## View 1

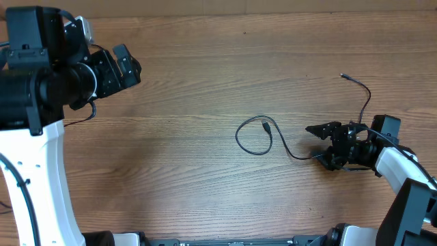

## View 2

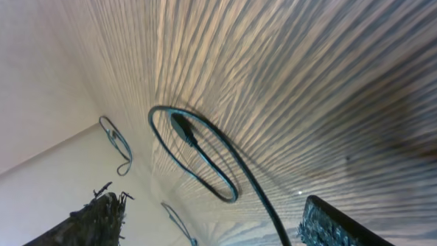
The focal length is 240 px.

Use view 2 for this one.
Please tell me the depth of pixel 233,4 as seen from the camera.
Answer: The z-distance from the camera to pixel 233,4 is 4.0 inches.
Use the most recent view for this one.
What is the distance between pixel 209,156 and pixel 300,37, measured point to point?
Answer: A string stretched from pixel 209,156 to pixel 300,37 would measure 6.3 inches.
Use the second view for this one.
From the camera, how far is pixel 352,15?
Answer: In camera coordinates, pixel 352,15 has a depth of 2.8 inches.
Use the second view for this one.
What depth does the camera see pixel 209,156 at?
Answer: The estimated depth of pixel 209,156 from the camera is 9.0 inches.
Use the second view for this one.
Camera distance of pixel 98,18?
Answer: In camera coordinates, pixel 98,18 has a depth of 9.7 inches.
